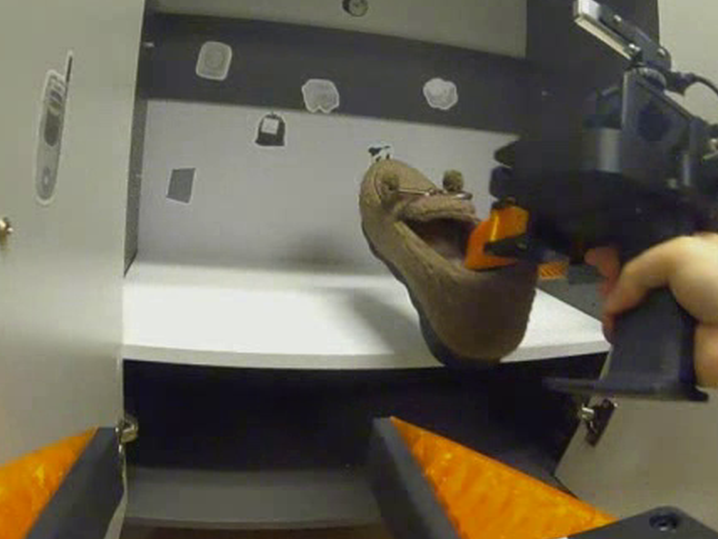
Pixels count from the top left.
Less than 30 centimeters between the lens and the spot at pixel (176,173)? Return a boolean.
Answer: false
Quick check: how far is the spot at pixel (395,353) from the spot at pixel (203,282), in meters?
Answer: 0.219 meters
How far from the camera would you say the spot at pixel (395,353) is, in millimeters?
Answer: 414 millimeters
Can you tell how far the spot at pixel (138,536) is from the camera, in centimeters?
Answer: 46.7 centimeters
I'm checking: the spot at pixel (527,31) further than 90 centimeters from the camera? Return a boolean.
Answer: false
